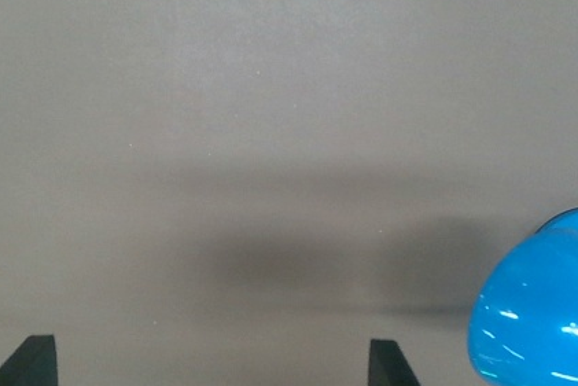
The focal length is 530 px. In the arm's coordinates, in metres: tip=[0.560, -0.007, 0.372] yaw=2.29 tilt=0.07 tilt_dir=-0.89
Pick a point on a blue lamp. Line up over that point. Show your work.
Blue lamp: at (562, 333)
Where the gripper would land: (264, 174)
Gap right in the image ~ 0.178 m
Gap up in the image ~ -0.058 m
Image right, in the arm's axes = (cos(yaw), sin(yaw)) = (cos(2.29), sin(2.29)) = (-0.659, 0.752)
Image up, in the arm's axes = (-sin(yaw), cos(yaw)) = (-0.752, -0.659)
Move = gap right * image right + gap up * image up = 0.178 * (-0.659, 0.752) + (-0.058) * (-0.752, -0.659) = (-0.074, 0.172) m
New position = tip + move = (0.560, -0.007) + (-0.074, 0.172) = (0.486, 0.165) m
Length of the move = sqrt((-0.074)**2 + 0.172**2) = 0.187 m
Lined up before the move (within 0.02 m)? 0.187 >= 0.02, so no
